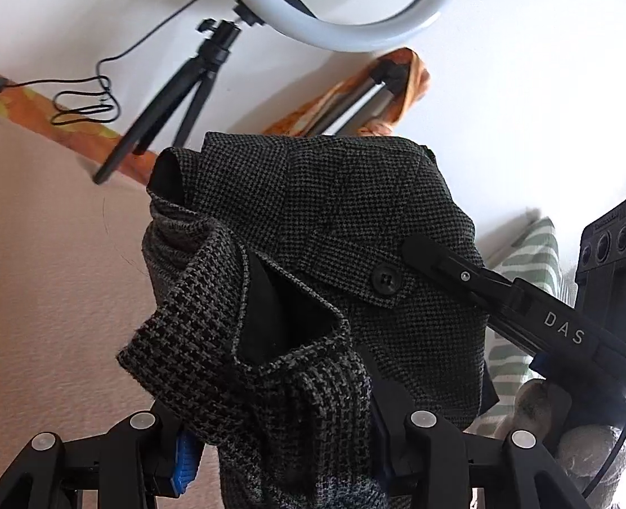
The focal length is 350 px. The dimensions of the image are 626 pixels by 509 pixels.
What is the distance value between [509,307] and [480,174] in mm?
559

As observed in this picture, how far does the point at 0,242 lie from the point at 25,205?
0.05m

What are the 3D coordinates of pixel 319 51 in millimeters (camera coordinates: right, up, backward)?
(13, 256, -384)

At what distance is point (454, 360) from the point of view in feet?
0.48

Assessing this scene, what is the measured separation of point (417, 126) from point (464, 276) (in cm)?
42.4

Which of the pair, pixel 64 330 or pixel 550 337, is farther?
pixel 64 330

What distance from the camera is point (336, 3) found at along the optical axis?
341mm

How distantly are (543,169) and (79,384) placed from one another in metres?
0.85

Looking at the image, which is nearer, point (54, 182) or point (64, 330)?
point (64, 330)

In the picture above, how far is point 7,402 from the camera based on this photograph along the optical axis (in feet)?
0.40

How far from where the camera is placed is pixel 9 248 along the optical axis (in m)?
0.18

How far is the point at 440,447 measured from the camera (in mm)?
66

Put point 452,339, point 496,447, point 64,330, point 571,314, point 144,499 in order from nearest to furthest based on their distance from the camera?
point 144,499
point 496,447
point 571,314
point 452,339
point 64,330

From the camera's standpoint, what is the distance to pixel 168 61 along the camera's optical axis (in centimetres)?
34.1

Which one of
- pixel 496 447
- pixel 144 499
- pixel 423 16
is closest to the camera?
pixel 144 499

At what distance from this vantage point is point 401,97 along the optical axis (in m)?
0.37

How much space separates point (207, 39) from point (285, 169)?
0.678ft

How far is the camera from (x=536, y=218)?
2.421ft

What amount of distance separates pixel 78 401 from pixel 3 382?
51mm

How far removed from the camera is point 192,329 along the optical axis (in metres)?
0.07

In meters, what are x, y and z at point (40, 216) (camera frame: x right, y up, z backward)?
(-0.223, 0.033, -0.220)

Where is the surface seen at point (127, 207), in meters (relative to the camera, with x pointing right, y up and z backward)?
(-0.186, 0.049, -0.311)

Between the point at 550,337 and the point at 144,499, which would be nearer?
the point at 144,499
